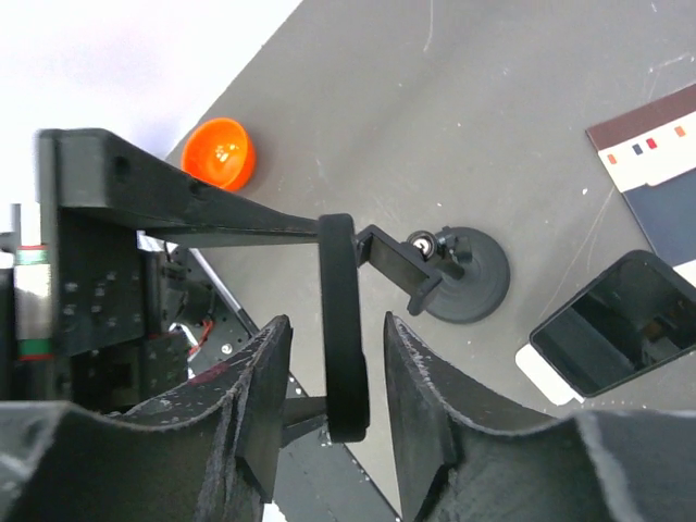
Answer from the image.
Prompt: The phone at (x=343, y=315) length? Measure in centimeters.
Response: approx. 7.2 centimeters

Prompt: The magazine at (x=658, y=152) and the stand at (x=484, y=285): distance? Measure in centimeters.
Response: approx. 23.0 centimeters

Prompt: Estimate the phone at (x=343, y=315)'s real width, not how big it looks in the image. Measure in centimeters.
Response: approx. 1.1 centimeters

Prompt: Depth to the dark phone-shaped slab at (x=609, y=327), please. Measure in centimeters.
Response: approx. 32.8 centimeters

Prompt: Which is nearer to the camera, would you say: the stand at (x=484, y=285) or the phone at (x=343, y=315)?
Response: the phone

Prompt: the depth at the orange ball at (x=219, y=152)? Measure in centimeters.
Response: approx. 63.0 centimeters

